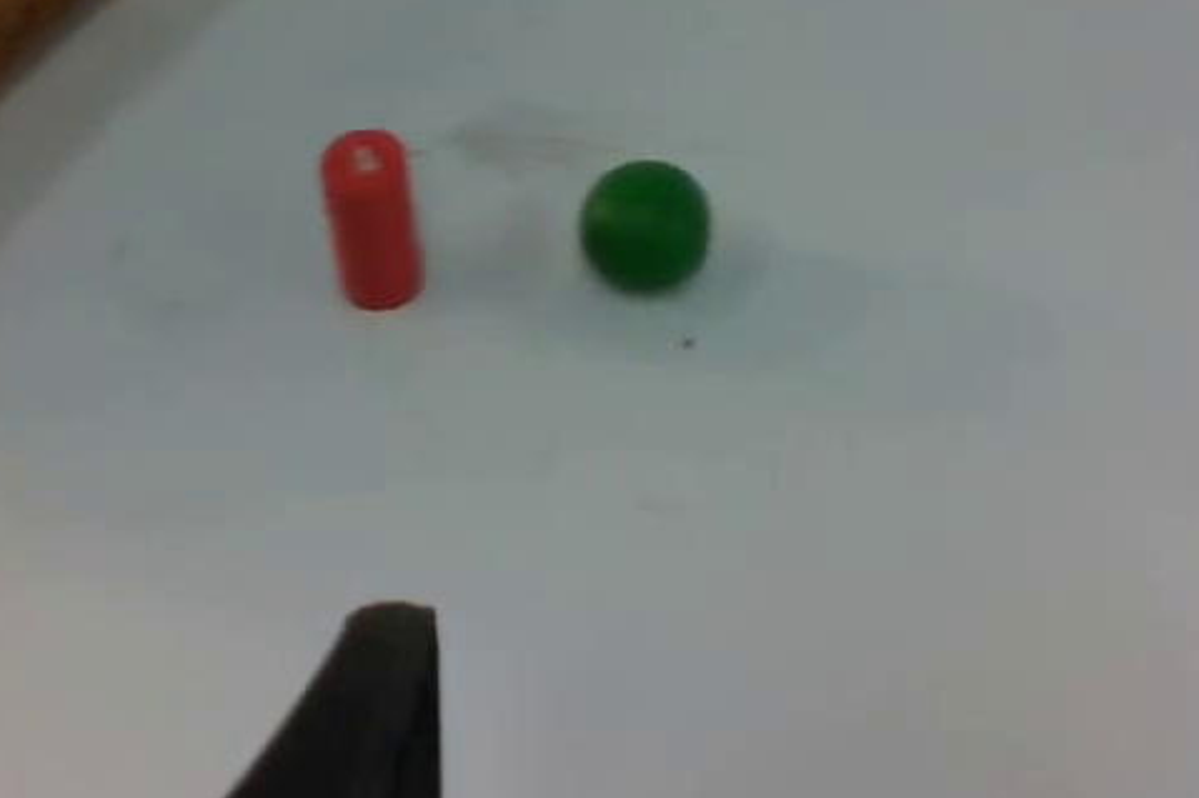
how wide the cylinder is? Round it.
approximately 3 centimeters
how wide the ball is? Round it.
approximately 4 centimeters
how far apart the ball near column 644, row 228 and the cylinder near column 371, row 223
Round it.
approximately 9 centimeters
